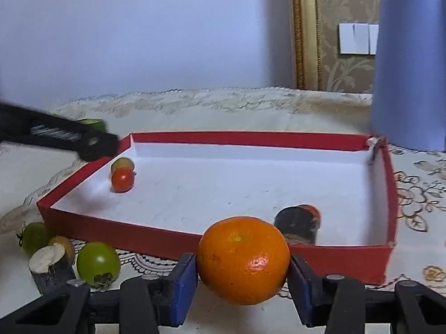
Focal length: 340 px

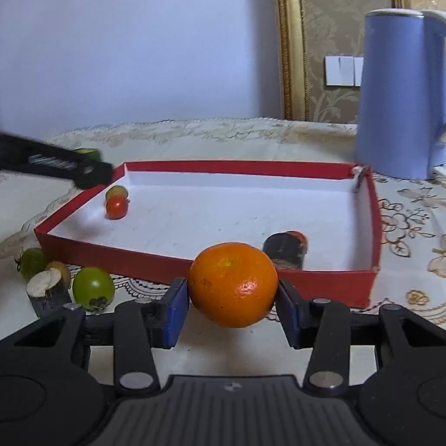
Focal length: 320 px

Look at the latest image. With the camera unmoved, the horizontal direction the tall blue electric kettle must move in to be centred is left.
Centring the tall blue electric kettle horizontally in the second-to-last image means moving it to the left.
